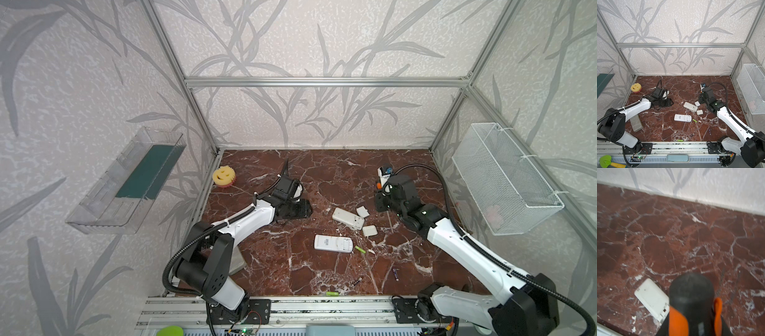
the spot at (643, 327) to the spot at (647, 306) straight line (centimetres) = 4.9
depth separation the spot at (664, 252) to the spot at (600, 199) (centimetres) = 14.1
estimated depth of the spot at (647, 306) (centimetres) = 25.9
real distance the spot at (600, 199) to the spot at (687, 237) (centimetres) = 44.2
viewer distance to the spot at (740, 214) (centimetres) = 39.7
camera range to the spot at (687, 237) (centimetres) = 36.4
